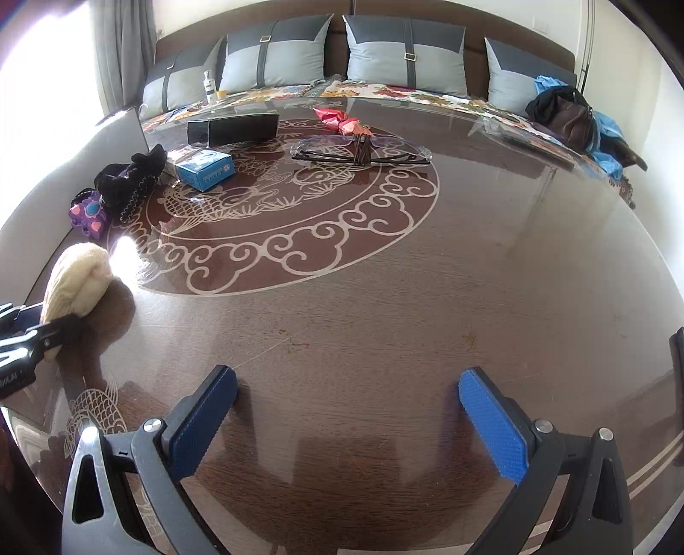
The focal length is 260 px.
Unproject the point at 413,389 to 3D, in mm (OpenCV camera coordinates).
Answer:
(30, 43, 110)

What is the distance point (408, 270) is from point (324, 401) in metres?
0.09

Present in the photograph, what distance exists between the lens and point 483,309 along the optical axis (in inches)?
5.31

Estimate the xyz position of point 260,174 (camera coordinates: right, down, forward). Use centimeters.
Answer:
(-8.1, -11.3, 22.4)

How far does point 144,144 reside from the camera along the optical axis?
0.31 m

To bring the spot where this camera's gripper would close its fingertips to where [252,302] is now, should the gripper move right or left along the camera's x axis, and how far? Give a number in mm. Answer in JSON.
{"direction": "left", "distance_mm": 53}

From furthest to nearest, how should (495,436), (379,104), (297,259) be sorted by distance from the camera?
(379,104) > (297,259) > (495,436)

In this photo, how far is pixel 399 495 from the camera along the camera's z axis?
8.2cm

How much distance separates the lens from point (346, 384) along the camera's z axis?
11.3cm

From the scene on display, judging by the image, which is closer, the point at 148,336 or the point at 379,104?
the point at 148,336

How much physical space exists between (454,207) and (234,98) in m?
1.15

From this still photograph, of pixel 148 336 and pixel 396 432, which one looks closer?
pixel 396 432

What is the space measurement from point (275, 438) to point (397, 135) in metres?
0.34

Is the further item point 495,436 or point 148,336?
point 148,336

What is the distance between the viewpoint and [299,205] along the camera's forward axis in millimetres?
190

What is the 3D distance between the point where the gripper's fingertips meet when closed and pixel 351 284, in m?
0.04

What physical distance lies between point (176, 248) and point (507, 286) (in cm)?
23.2

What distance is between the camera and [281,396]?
0.356ft

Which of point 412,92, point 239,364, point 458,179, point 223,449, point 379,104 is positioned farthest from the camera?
point 412,92

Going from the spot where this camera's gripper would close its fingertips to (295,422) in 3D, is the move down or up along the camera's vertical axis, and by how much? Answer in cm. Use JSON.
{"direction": "down", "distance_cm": 1.9}

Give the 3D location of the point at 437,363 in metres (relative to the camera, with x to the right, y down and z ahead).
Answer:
(0.044, 0.034, 0.118)

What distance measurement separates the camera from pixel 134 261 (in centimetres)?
16.0

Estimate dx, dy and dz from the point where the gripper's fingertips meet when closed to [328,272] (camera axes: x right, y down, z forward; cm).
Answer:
(-1.1, -4.8, 2.1)

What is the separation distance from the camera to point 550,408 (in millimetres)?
98

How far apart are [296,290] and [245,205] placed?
100 mm

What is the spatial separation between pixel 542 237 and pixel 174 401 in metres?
0.28

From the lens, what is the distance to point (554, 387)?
104 millimetres
